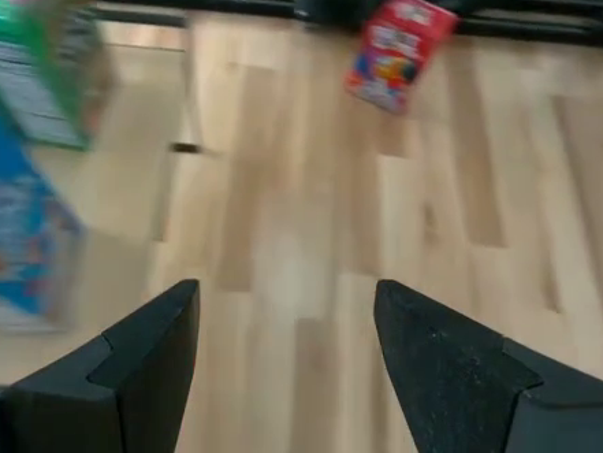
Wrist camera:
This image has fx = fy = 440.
Q1. Does dragging the green printed cardboard cereal box at (23, 17) rightward take it away from the middle of the image?
A1. no

Q2. If the photo were rotated 360 degrees, which side would the green printed cardboard cereal box at (23, 17) end up on, right or left?
A2. left

